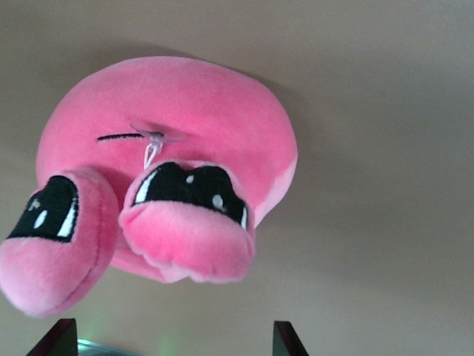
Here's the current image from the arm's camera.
(1) What is the separation between the fingertips and the toy @ <173, 179>?
Solution: approx. 7.6 cm
